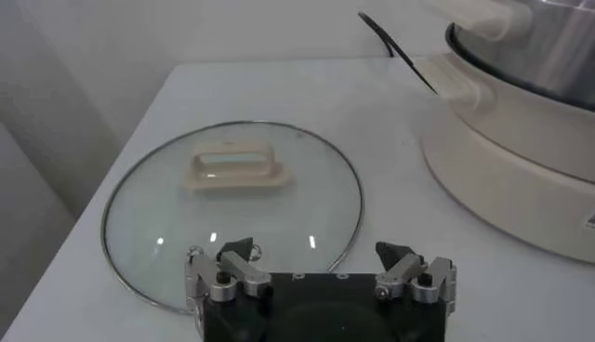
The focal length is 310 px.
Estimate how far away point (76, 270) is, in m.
0.273
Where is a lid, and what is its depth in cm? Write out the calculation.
Position in the image: (251, 178)
Edges: (103, 246), (355, 173)
Apparent span = sqrt((355 - 103)^2 + (246 - 173)^2) = 262 px
True span ≈ 26.8 cm
Depth = focal length * true span / apparent span = 310 * 26.8 / 262 = 31.7 cm
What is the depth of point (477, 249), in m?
0.287
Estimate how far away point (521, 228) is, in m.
0.278
